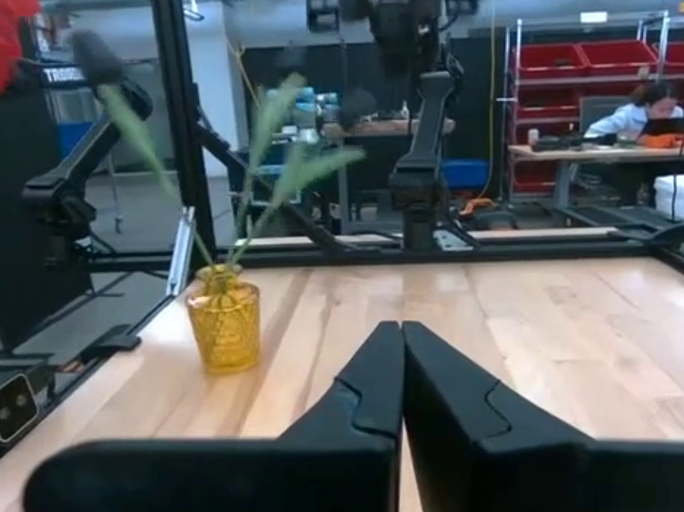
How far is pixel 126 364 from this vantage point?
508 millimetres

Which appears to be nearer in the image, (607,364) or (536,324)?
(607,364)

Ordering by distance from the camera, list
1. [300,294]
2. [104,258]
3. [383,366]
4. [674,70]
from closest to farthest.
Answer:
[383,366]
[300,294]
[104,258]
[674,70]

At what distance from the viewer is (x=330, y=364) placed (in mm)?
479

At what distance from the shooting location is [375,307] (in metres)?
0.61

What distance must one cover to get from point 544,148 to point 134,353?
3.12 meters

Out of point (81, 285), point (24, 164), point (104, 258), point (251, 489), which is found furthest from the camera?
point (81, 285)

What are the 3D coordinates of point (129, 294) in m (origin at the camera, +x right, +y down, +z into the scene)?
(-1.439, 0.264, 3.241)

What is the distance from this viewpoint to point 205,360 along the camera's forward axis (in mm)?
478

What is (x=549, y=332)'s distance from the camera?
1.672 ft

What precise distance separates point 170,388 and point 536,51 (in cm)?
449.6

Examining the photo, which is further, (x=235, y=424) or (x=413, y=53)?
(x=413, y=53)

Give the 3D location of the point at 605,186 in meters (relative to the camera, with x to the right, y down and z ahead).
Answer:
(1.797, -0.474, 3.148)

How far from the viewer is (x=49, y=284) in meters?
2.83

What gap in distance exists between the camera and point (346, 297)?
64.5 centimetres

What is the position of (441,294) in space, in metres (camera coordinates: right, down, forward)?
(0.134, 0.052, 0.633)

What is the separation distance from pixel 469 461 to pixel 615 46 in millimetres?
4874

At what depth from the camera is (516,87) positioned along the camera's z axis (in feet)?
13.27

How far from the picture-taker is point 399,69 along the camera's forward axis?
0.61 metres

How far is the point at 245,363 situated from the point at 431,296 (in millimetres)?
269

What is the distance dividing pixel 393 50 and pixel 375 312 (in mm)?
317

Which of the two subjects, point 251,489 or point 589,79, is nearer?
point 251,489

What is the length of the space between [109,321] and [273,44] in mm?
3284
